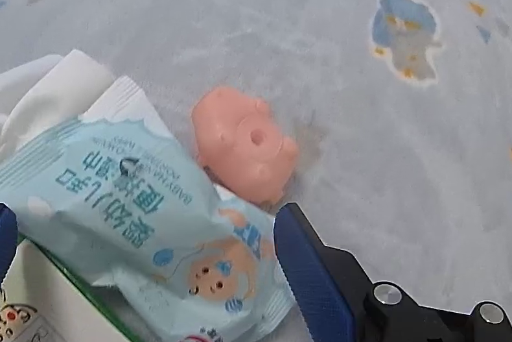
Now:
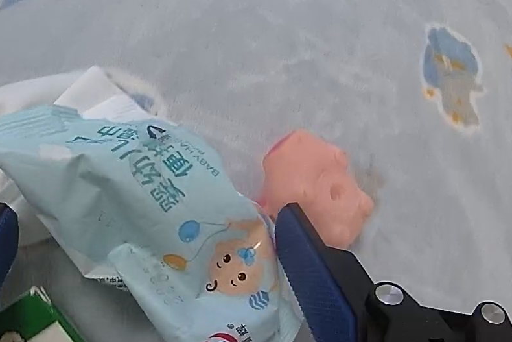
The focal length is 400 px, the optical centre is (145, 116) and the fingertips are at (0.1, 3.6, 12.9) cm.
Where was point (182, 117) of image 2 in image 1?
[131, 91]
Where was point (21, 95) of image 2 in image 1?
out of view
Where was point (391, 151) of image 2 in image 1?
[335, 106]
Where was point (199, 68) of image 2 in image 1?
[147, 48]
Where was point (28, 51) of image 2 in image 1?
[4, 49]
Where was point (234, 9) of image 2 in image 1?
out of view
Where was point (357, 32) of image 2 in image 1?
[302, 4]
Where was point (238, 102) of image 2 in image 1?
[181, 73]
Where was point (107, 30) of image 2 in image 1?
[69, 25]
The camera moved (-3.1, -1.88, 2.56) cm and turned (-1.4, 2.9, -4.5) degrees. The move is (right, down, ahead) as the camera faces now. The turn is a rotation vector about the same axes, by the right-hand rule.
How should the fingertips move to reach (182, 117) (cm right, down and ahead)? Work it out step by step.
In image 1: (131, 91)
Lens distortion: small
Corrected for the turn = (131, 91) rotated by (1.4, -2.9, 4.5) degrees = (113, 79)
Shift in x = 113 - 182 = -69 px
Pixels from centre = 113 - 145 = -32 px
Depth = (focal length × move right - pixels from centre × move ahead) / shift = (400 × (-3.1) - (-32) × 2.56) / (-69) = (-1240 - (-81.92)) / (-69) = -1158.08 / (-69) = 16.8 cm
Right of the camera = (x - centre x) × depth / focal length = (182 - 145) × 16.8 / 400 = 1.6 cm
Down from the camera = (y - centre y) × depth / focal length = (117 - 116) × 16.8 / 400 = 0.0 cm
Offset = (right, down, depth) - fingertips = (1.6, 0.0, 16.8) - (0.1, 3.6, 12.9) = (1.5, -3.6, 3.9) cm
Between the fingers? no
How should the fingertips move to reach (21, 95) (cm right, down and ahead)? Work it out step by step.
In image 1: out of view, so can't triangulate
Depth ≈ 14.8 cm
Right of the camera ≈ -4.8 cm
Down from the camera ≈ -0.8 cm
Offset = (right, down, depth) - fingertips = (-4.8, -0.8, 14.8) - (0.1, 3.6, 12.9) = (-4.9, -4.4, 1.9) cm
Between the fingers? no
